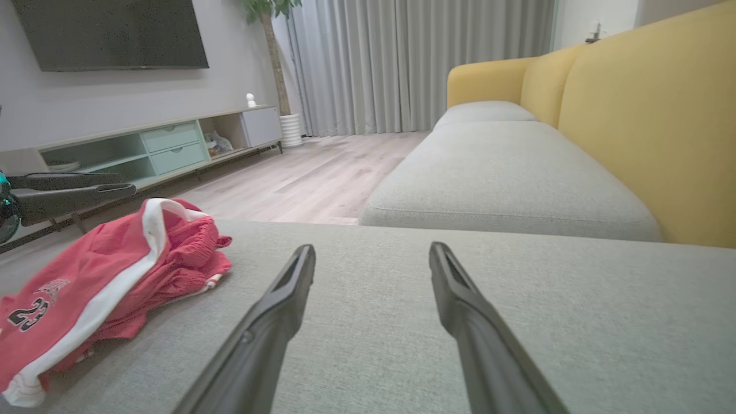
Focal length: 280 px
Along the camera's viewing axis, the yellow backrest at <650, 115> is 0.6 m out.
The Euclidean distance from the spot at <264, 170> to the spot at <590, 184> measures 2.4 m.
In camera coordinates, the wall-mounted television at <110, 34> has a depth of 1.7 m.
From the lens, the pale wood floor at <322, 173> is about 2.2 m away.
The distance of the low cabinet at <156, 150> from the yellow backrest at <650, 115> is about 2.4 m.
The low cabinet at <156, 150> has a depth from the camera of 1.9 m.
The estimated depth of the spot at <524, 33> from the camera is 2.8 m.
